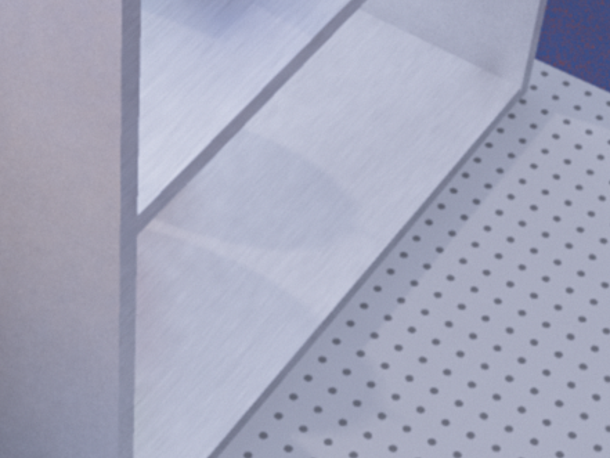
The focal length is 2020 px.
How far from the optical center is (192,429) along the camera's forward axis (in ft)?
2.934

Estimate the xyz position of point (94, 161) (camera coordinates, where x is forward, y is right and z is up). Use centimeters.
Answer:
(67.3, -7.0, 2.2)

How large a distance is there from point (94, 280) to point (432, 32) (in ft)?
1.307

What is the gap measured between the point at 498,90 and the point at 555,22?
4.324ft

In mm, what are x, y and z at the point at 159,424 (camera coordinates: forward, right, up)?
(895, -64, -86)

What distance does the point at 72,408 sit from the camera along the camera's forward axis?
2.571 ft

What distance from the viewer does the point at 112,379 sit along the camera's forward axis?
0.754 metres

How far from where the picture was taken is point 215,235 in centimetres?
97.2

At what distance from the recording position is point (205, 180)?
99.6 centimetres

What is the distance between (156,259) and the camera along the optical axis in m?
0.960

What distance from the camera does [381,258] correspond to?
978 millimetres

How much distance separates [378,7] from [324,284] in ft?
0.632

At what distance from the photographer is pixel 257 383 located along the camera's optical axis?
914 mm

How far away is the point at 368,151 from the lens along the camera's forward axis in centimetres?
101.8

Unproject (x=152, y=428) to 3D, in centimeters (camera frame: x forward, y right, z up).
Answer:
(89.3, -6.7, -8.8)
